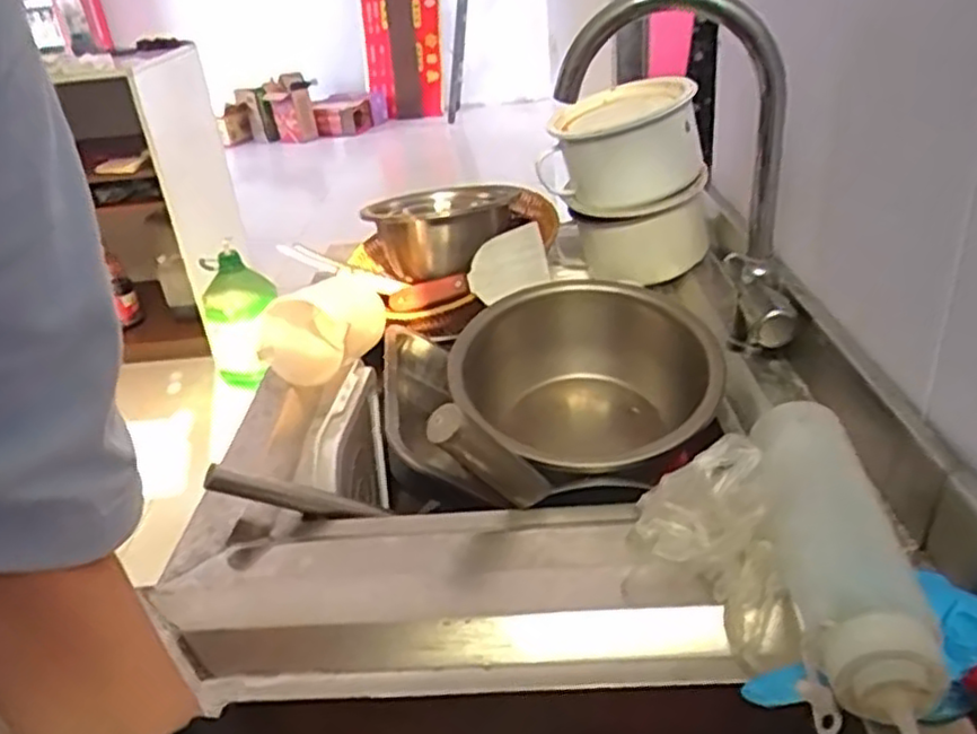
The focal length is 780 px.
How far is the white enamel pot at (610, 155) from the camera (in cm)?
94.6
